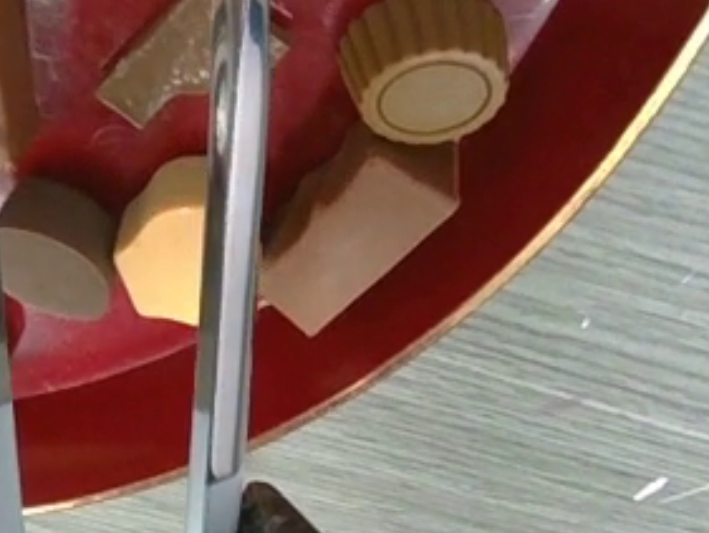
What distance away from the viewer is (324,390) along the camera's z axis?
19.4 cm

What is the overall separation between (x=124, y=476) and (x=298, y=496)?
2.26 inches

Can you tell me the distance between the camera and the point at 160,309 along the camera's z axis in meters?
0.190

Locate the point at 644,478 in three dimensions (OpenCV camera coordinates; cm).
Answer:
(6.2, 4.7, 25.5)

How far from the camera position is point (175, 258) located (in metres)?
0.182

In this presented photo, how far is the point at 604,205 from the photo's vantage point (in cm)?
20.7

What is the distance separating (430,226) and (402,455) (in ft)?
0.278

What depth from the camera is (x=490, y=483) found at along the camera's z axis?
25.3 cm

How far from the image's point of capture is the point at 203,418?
0.398 feet

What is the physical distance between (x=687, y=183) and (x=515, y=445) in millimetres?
70

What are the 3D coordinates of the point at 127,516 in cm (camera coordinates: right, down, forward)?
(-5.5, 6.0, 25.6)

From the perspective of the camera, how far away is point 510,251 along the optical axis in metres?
0.177

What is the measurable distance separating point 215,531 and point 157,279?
0.069 meters

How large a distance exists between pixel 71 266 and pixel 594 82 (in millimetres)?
85

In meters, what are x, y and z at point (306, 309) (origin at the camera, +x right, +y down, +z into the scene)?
(-0.009, 0.007, 0.187)

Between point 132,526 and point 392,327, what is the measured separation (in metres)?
0.105

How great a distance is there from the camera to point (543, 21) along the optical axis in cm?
17.8

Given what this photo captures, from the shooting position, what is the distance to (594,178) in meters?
0.168
